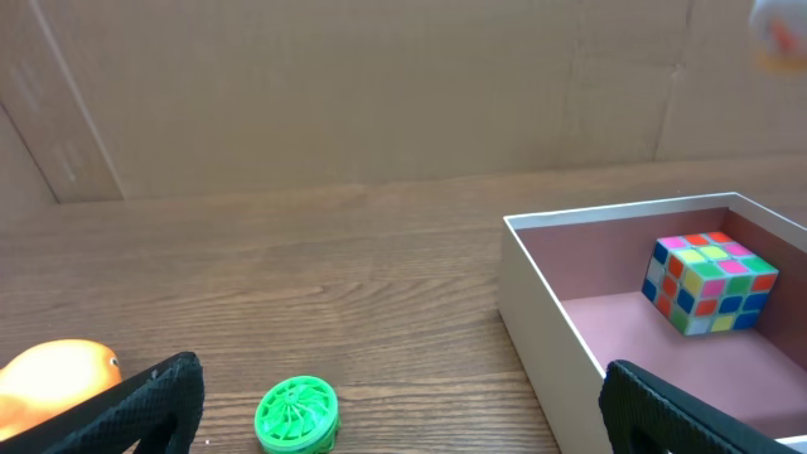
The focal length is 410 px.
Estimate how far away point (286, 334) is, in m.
0.343
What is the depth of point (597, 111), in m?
0.566
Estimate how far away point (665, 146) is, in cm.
59.6
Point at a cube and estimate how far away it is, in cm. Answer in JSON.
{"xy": [710, 279], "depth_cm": 28.5}
